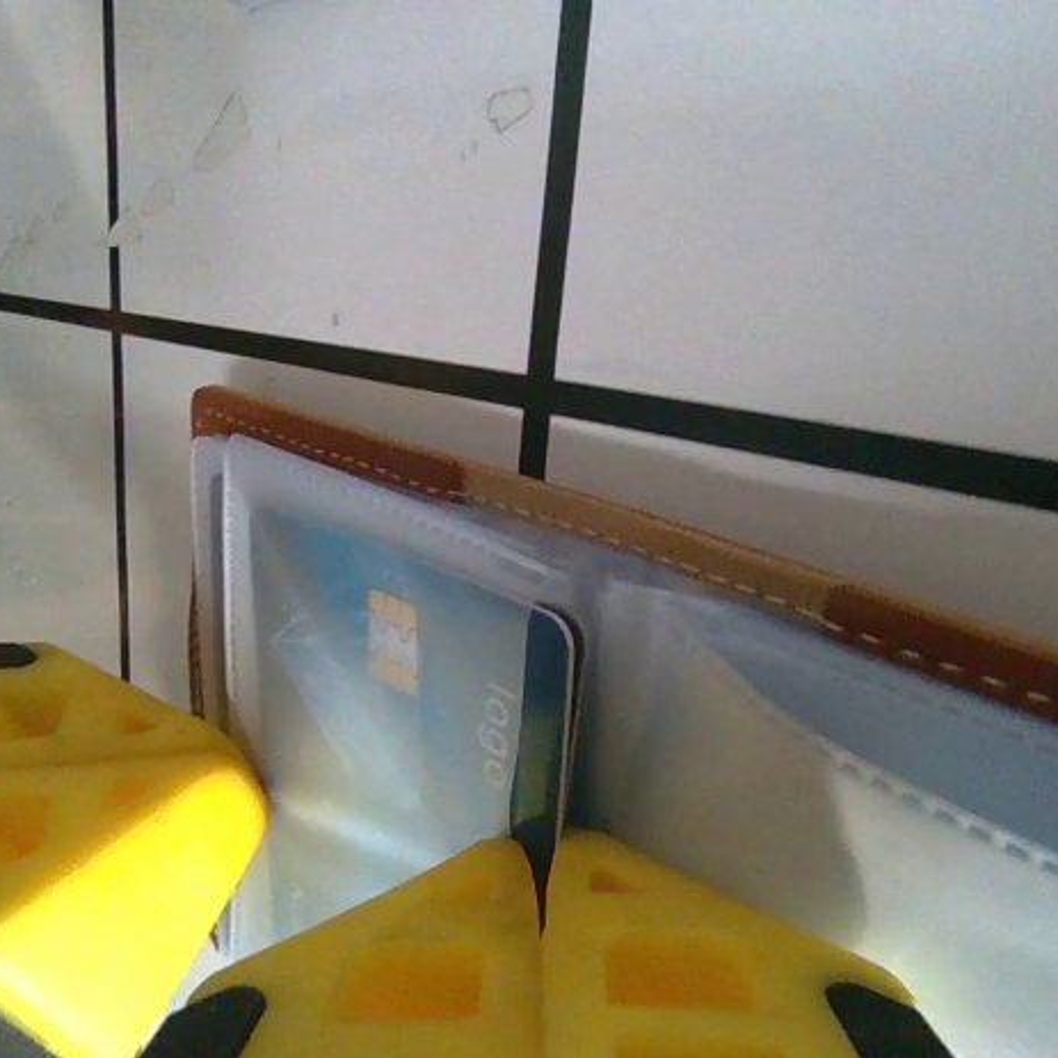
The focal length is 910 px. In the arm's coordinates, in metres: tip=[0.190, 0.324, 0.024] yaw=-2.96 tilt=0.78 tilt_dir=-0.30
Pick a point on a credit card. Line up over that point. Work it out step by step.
Credit card: at (387, 688)
Going straight down, the gripper lands at: (614, 846)
Offset right in the picture ≈ -0.023 m
Offset up in the picture ≈ 0.017 m
Picture right, in the arm's axes = (cos(yaw), sin(yaw)) = (cos(-2.96), sin(-2.96)) = (-0.984, -0.181)
Picture up, in the arm's axes = (-sin(yaw), cos(yaw)) = (0.181, -0.984)
Move = offset right × picture right + offset up × picture up = -0.023 × (-0.984, -0.181) + 0.017 × (0.181, -0.984) = (0.026, -0.013) m
Target = tip + move = (0.190, 0.324) + (0.026, -0.013) = (0.216, 0.311) m
Length of the move = √(0.026² + (-0.013)²) = 0.029 m
Already lined up (within 0.02 m)? 0.029 ≥ 0.02, so no
